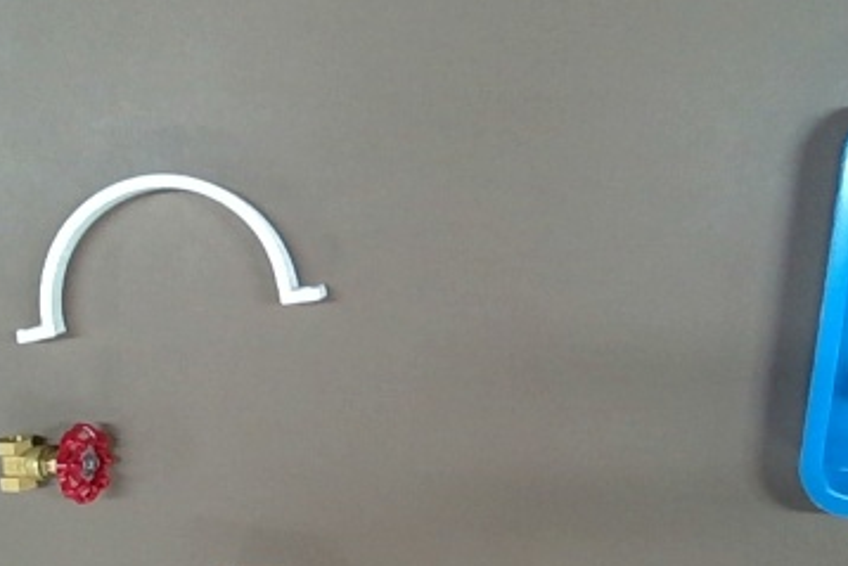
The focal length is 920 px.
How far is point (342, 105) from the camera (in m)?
0.582
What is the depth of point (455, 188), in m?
0.589
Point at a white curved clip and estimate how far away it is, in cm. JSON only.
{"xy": [157, 183], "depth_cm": 57.6}
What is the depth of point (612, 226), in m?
0.592
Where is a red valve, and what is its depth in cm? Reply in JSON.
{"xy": [84, 460], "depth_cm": 58.8}
